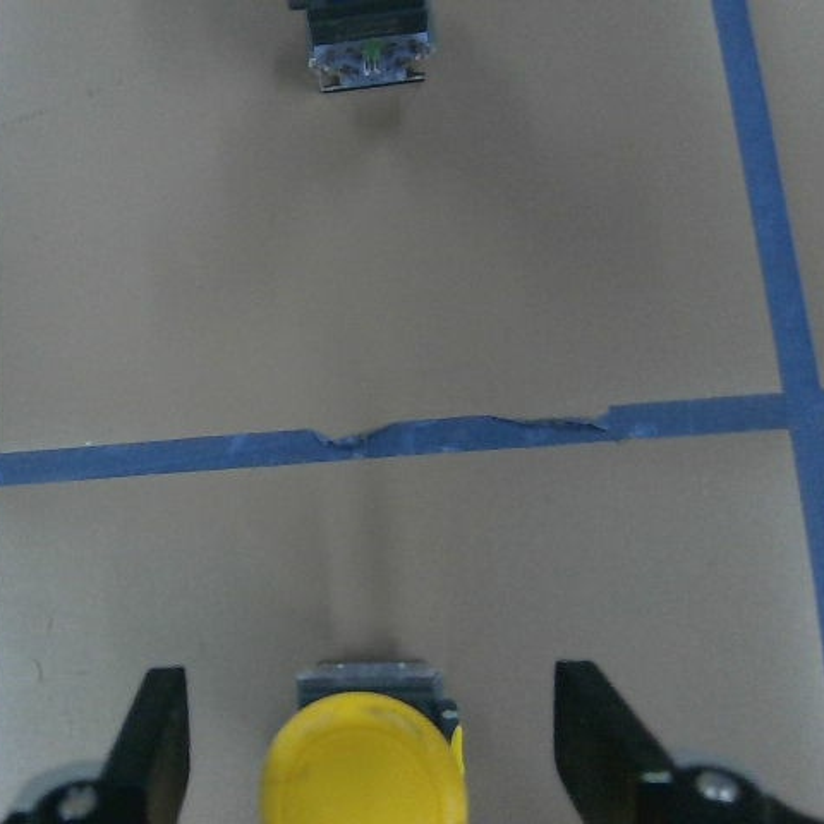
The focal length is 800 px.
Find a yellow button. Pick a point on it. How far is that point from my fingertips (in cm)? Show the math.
Where the fingertips would meet: at (367, 699), depth ≈ 16.0 cm
Yellow button: at (357, 759), depth ≈ 14.0 cm
Forward = object depth - fingertip depth = 14.0 - 16.0 = -2.0 cm
Right of the fingertips ≈ -0.3 cm
Down from the fingertips ≈ 0.4 cm
Total distance = √(forward² + right² + down²) = √((-2.0)² + (-0.3)² + 0.4²) = 2.1 cm
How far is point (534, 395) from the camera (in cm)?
22.3
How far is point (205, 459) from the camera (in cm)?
23.2
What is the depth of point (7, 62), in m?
0.260
